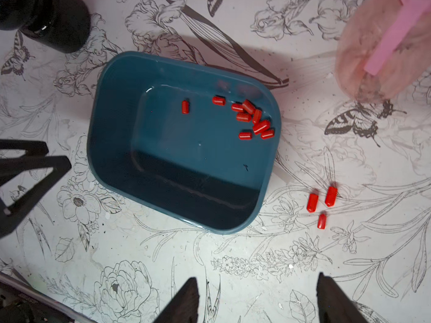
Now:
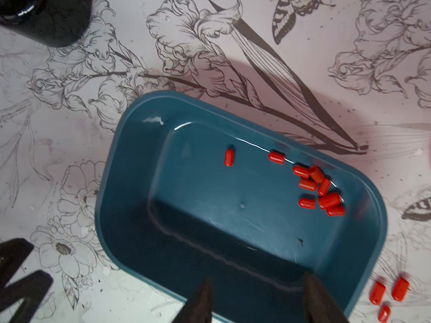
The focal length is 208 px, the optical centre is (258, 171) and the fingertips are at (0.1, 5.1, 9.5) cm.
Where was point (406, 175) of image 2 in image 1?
[322, 97]
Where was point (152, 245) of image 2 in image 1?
[140, 187]
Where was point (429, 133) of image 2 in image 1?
[334, 59]
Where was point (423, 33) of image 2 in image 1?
out of view
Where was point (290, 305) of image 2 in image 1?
[237, 216]
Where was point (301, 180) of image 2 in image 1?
[238, 114]
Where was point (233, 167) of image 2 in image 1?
[189, 114]
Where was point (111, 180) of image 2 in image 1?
[96, 128]
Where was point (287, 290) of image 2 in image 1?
[238, 209]
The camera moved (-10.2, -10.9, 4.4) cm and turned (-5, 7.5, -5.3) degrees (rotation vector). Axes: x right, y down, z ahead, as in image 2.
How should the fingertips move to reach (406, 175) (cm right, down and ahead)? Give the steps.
Match in image 1: (322, 97)
Lens distortion: small
Corrected for the turn = (322, 97) rotated by (5, -7.5, 5.3) degrees = (302, 84)
Disparity in x = 302 - 406 = -104 px
Pixels from centre = 302 - 258 = 44 px
Depth = (focal length * move right - pixels from centre * move ahead) / disparity = (208 * (-10.2) - 44 * 4.4) / (-104) = (-2121.6 - 193.6) / (-104) = -2315.2 / (-104) = 22.3 cm
Right of the camera = (x - centre x) * depth / focal length = (406 - 258) * 22.3 / 208 = 15.9 cm
Down from the camera = (y - centre y) * depth / focal length = (175 - 171) * 22.3 / 208 = 0.4 cm
From the fingertips = (right, down, depth) - fingertips = (15.9, 0.4, 22.3) - (0.1, 5.1, 9.5) = (15.8, -4.7, 12.8) cm
Between the fingers? no
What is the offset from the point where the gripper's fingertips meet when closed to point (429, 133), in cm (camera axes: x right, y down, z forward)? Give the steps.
Match in image 1: (334, 59)
Lens distortion: small
Corrected for the turn = (334, 59) rotated by (5, -7.5, 5.3) degrees = (318, 46)
Disparity in x = 318 - 429 = -111 px
Pixels from centre = 318 - 258 = 60 px
Depth = (focal length * move right - pixels from centre * move ahead) / disparity = (208 * (-10.2) - 60 * 4.4) / (-111) = (-2121.6 - 264) / (-111) = -2385.6 / (-111) = 21.5 cm
Right of the camera ≈ 17.7 cm
Down from the camera ≈ -3.6 cm
From the fingertips = (right, down, depth) - fingertips = (17.7, -3.6, 21.5) - (0.1, 5.1, 9.5) = (17.6, -8.7, 12.0) cm
Between the fingers? no
